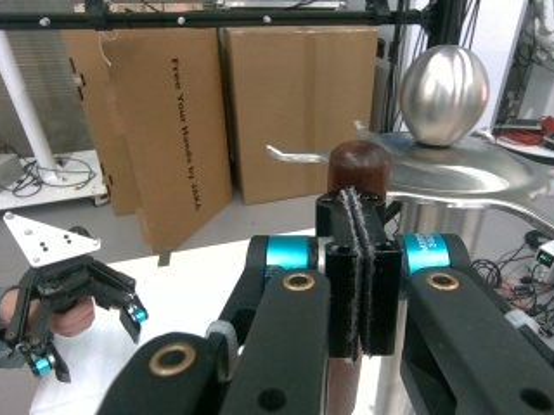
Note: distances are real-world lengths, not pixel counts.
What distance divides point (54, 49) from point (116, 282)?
2745mm

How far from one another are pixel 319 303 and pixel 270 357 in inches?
0.55

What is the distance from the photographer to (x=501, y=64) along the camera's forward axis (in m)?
2.070

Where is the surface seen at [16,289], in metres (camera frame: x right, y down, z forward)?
(-0.321, 0.102, 0.493)

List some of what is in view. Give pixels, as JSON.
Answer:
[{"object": "dark wooden handle", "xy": [357, 168]}]

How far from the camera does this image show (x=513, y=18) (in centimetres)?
192.8

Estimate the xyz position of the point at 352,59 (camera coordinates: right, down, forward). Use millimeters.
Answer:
(381, -745, 1861)

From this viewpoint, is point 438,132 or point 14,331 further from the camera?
point 14,331

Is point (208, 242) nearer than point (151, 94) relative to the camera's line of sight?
No

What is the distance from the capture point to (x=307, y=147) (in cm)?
201.9

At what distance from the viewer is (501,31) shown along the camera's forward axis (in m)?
1.963

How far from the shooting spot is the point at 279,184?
2.072 meters

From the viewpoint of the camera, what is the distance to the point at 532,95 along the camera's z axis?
2.510m

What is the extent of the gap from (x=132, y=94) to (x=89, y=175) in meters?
1.100

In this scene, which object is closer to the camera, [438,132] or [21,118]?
[438,132]

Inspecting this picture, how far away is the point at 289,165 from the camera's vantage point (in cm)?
203.5

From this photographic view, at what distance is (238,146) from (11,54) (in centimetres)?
116.0

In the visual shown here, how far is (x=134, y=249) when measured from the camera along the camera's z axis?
5.805 feet
